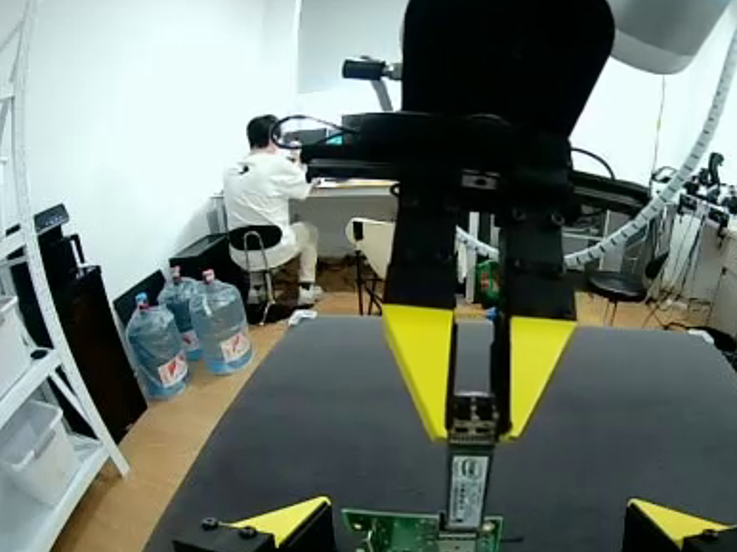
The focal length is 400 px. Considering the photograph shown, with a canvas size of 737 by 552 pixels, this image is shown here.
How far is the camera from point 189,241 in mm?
2506

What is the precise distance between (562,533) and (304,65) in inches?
130.59

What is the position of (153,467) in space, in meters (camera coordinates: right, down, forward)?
(-0.911, 0.671, 1.315)

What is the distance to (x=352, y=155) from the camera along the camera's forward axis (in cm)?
15.1

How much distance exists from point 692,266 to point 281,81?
328.5cm

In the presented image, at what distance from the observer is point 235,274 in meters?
2.500

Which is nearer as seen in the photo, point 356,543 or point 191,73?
point 356,543

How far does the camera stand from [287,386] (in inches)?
19.04

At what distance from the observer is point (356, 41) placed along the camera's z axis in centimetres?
269.2

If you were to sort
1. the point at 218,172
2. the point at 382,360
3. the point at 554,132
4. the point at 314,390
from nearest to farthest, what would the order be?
1. the point at 554,132
2. the point at 314,390
3. the point at 382,360
4. the point at 218,172

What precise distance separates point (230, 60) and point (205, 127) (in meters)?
0.585

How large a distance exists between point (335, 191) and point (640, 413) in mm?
2193

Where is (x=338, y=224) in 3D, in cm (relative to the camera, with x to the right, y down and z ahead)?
(-22.6, -38.0, 295.0)

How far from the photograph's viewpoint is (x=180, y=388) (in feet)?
5.810

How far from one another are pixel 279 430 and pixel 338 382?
0.331ft

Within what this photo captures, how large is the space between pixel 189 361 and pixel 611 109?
3092mm

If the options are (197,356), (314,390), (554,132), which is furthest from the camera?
(197,356)

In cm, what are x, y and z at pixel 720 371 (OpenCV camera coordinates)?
(49.5, 11.6, 39.8)

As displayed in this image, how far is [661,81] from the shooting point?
2.098m

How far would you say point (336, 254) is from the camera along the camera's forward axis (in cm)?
305.8

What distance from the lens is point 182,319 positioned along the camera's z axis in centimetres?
189.8

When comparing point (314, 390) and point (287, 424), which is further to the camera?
point (314, 390)

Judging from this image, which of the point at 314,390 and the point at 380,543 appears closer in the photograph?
the point at 380,543
